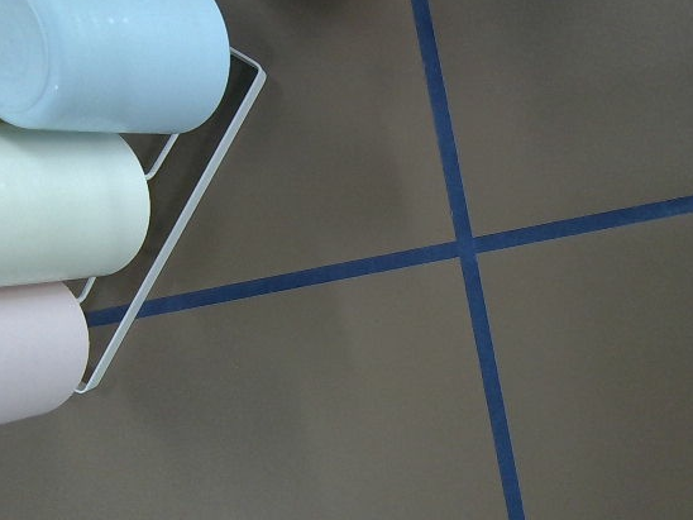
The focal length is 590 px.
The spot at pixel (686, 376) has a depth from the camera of 13.4 inches.
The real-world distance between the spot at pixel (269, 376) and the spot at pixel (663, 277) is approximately 9.5 inches.
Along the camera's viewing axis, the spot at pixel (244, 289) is 14.2 inches out.
